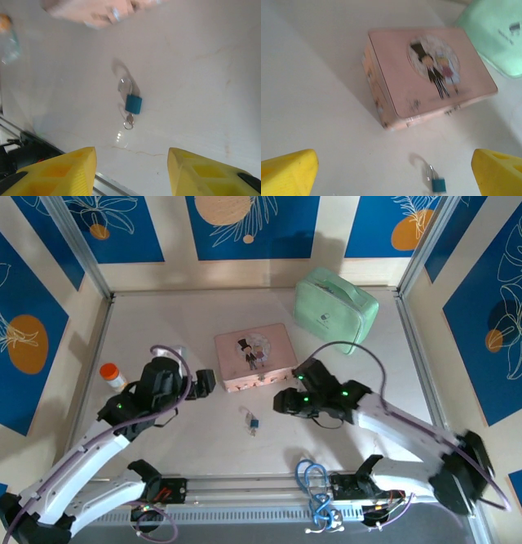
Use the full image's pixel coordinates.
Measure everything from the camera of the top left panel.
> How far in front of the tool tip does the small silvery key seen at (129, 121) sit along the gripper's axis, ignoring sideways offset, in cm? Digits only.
13.9
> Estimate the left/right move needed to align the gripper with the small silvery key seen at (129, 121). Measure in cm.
left 0.4
